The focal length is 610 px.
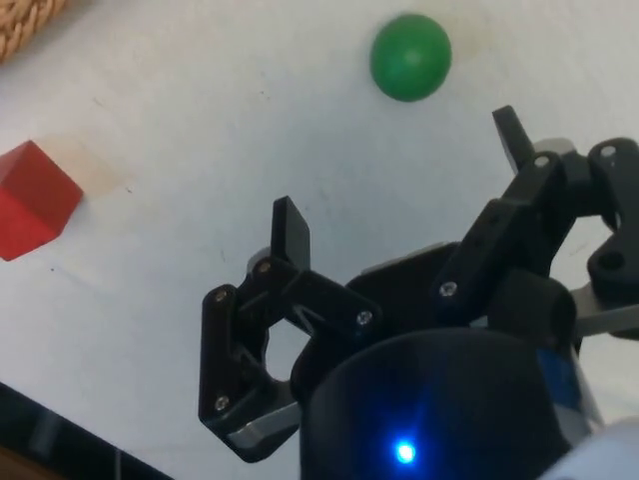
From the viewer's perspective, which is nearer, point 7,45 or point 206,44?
point 7,45

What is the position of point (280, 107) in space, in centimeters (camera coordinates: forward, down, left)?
(37.4, -8.8, 2.6)

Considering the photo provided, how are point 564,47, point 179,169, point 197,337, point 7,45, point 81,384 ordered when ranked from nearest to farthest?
1. point 7,45
2. point 564,47
3. point 179,169
4. point 197,337
5. point 81,384

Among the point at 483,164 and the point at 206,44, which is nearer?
the point at 206,44

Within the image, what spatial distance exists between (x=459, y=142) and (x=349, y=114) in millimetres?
73

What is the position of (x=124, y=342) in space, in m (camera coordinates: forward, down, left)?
(0.546, 0.082, 0.177)

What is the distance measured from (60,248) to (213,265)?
0.379ft

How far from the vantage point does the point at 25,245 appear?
1.304 feet

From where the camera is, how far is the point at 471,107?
1.215 feet

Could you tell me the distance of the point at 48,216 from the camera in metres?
0.390

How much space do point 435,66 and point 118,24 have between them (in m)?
0.177

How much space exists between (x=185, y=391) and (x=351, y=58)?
38.1cm

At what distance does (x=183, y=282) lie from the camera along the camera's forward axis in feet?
1.600

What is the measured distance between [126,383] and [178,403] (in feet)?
0.183

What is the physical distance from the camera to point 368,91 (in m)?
0.365

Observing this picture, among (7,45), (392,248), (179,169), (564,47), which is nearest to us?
(7,45)

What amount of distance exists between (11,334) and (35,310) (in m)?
0.047

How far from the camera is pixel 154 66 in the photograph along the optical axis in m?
0.359

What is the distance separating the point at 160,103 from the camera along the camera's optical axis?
1.232ft

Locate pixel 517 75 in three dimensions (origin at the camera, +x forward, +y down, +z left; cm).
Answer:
(35.5, -10.2, -11.4)

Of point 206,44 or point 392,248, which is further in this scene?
point 392,248

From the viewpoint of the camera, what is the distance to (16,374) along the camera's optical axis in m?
0.587

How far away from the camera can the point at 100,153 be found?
404mm
